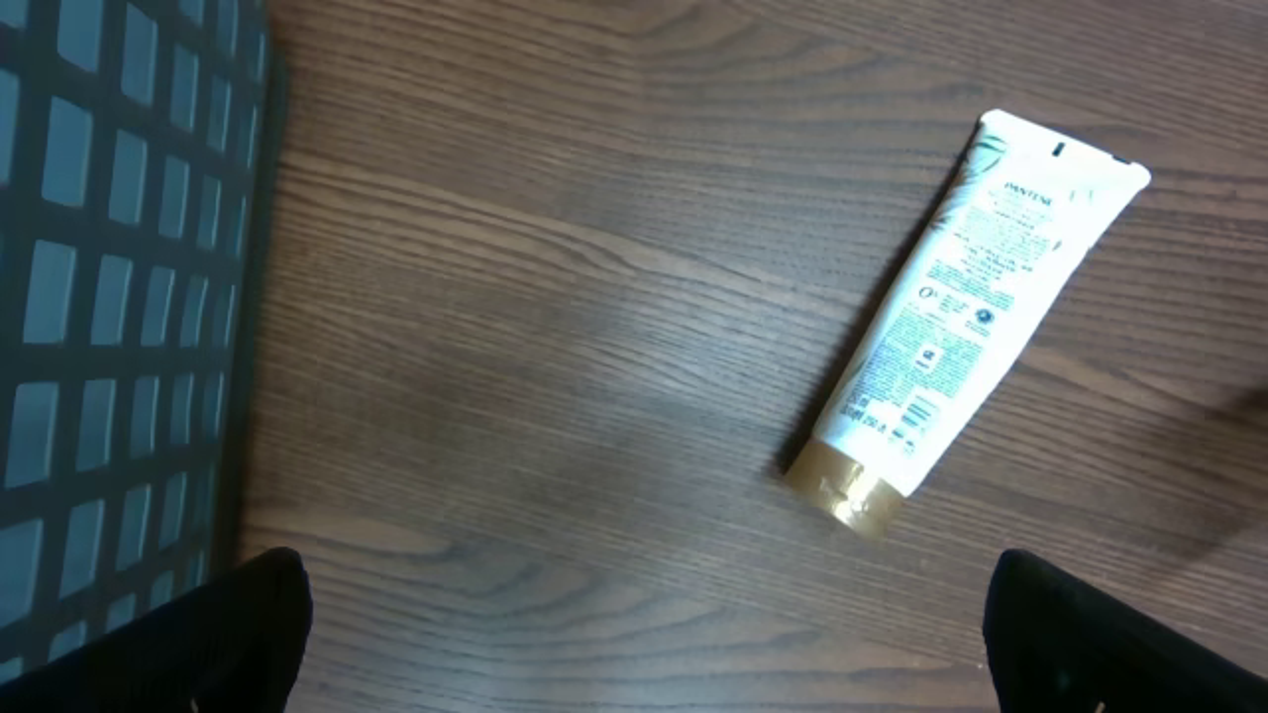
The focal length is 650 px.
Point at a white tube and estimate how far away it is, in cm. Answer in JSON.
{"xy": [1041, 191], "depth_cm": 28.8}
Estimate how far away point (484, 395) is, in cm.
30.9
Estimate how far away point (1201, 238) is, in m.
0.323
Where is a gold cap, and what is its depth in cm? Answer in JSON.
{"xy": [846, 492], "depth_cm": 26.9}
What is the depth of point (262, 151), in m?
0.281
